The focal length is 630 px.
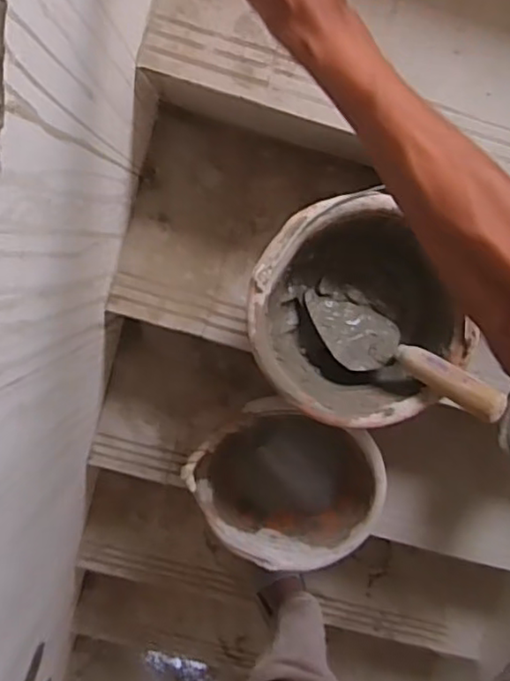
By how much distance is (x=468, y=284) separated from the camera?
36.7 centimetres

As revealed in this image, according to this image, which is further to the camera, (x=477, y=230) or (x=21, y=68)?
(x=21, y=68)

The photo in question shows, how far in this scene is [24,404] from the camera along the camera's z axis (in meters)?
0.604

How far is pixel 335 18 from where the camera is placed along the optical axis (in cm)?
36.4

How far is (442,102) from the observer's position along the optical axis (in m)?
0.661

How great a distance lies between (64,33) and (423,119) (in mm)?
257

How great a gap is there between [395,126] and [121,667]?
163.9 centimetres

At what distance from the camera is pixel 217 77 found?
637 millimetres

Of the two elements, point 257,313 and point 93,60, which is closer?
point 93,60

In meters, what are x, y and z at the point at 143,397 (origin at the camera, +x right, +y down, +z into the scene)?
(-0.178, 0.091, 1.036)

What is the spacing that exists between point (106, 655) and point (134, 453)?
857 millimetres

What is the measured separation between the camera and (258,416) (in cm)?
85.7

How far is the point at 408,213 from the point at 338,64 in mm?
97

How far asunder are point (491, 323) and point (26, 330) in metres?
0.381

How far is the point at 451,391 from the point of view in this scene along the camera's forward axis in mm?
657

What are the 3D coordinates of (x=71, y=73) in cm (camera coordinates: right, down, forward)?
(-13.6, -19.8, 46.9)

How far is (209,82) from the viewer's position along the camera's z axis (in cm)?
64.0

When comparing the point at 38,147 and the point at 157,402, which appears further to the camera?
the point at 157,402

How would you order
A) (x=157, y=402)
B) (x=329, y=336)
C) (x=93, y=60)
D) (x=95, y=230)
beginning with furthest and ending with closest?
(x=157, y=402)
(x=329, y=336)
(x=95, y=230)
(x=93, y=60)

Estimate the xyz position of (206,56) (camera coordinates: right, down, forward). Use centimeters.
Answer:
(-4.9, -28.9, 63.2)

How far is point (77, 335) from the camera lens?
0.735 m

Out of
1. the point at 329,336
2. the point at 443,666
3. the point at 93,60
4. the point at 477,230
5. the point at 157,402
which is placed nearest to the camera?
the point at 477,230

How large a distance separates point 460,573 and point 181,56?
105.9 cm
